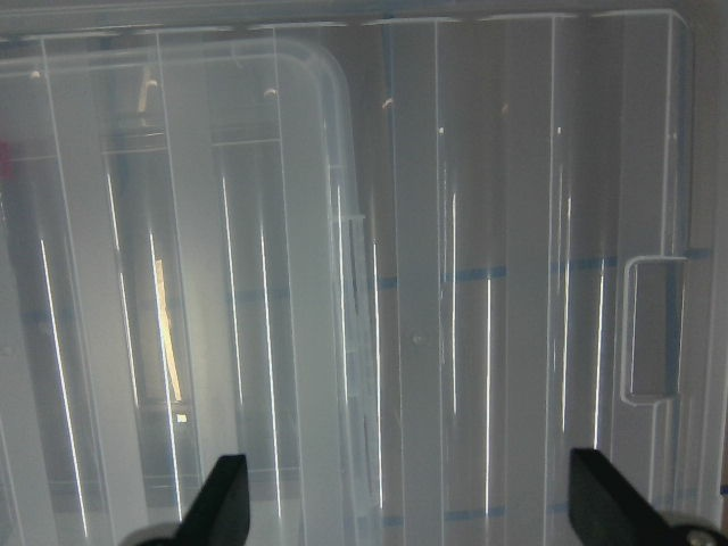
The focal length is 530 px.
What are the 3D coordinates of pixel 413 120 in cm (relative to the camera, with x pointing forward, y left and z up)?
(46.1, -3.7, 13.1)

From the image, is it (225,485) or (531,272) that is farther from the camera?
(531,272)

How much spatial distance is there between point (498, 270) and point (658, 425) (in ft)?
0.73

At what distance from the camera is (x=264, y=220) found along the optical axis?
460 mm

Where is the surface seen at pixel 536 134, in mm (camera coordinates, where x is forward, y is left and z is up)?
(464, -146, 119)

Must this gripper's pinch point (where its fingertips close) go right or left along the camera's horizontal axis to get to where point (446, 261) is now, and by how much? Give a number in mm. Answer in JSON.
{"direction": "right", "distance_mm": 58}

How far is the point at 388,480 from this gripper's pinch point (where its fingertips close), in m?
0.38

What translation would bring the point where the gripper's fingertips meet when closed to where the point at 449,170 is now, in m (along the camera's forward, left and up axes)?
(0.308, -0.059, 0.148)

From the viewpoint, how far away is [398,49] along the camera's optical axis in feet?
1.48

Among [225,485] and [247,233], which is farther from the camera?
[247,233]

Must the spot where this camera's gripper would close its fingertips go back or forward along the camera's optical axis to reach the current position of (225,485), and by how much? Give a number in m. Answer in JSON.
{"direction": "back", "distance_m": 0.033}

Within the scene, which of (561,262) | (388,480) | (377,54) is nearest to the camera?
(377,54)

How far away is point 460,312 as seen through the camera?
19.24 inches

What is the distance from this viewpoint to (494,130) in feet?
1.52

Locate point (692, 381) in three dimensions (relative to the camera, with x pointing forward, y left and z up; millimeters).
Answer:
(501, -307, -107)

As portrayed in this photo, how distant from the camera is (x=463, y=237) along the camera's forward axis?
47.8cm

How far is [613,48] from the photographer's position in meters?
0.45

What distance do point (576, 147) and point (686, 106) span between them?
10.2cm

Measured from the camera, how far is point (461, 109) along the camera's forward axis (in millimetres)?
460

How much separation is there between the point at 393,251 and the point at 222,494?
36.7 cm

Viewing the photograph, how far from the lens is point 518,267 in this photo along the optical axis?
48.2cm

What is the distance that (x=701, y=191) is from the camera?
1.549 feet

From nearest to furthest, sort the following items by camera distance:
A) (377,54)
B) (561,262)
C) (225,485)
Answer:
(225,485) → (377,54) → (561,262)

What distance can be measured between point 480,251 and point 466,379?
0.12m

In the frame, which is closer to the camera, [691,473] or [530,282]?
[530,282]

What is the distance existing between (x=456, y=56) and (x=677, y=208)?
0.24m
